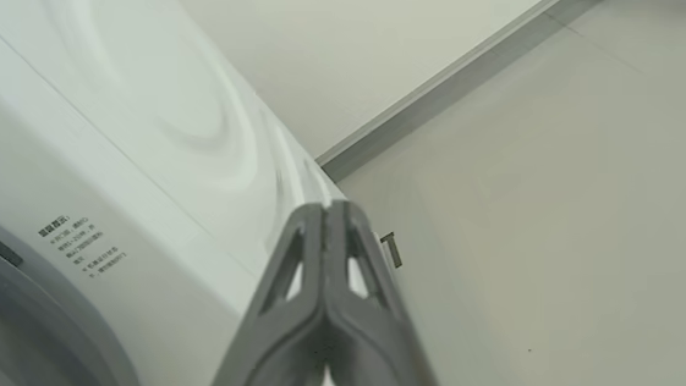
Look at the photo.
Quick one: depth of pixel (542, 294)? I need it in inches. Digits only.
27.4
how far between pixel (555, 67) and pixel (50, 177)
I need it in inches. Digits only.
33.1
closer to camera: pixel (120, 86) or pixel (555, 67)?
pixel (120, 86)
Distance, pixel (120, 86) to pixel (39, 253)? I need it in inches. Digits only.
5.0
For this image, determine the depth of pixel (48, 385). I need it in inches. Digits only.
14.0
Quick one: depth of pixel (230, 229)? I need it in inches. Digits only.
17.4
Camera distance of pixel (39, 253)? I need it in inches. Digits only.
13.6
